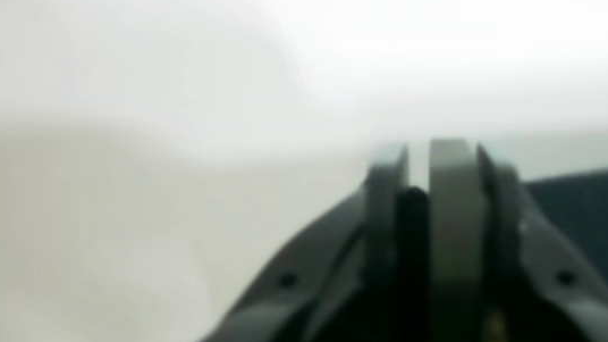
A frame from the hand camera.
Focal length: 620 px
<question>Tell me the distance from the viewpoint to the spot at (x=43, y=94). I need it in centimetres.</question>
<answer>23.0 centimetres</answer>
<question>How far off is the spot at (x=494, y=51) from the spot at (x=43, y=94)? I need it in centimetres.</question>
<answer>15.0 centimetres</answer>
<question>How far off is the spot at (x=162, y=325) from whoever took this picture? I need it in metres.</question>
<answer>0.210 metres</answer>
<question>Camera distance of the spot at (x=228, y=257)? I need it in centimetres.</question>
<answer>20.9 centimetres</answer>
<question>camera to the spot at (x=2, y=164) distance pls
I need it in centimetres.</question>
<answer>23.0 centimetres</answer>
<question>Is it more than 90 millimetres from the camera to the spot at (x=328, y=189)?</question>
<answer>yes</answer>
